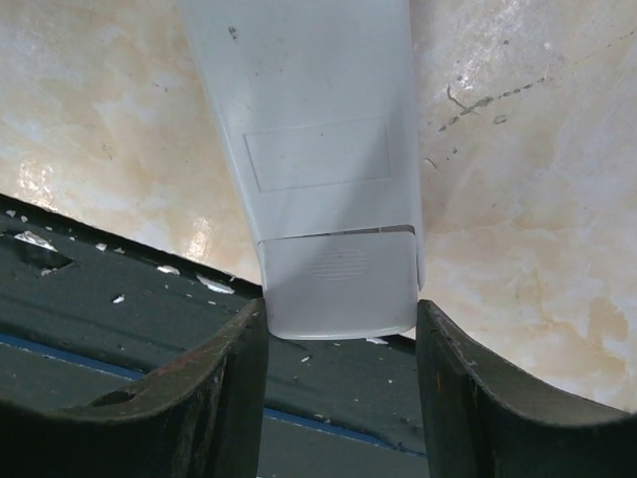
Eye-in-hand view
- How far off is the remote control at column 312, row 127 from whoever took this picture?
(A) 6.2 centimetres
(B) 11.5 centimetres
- (B) 11.5 centimetres
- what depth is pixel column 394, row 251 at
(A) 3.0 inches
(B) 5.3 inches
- (B) 5.3 inches
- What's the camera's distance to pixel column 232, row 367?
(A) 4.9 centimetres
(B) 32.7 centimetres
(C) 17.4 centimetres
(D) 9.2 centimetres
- (D) 9.2 centimetres
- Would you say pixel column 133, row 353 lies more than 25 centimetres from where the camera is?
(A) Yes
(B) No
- (B) No
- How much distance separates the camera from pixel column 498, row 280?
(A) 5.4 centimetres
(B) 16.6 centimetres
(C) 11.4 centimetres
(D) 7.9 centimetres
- (B) 16.6 centimetres
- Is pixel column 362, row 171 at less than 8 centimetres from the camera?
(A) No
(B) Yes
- (A) No
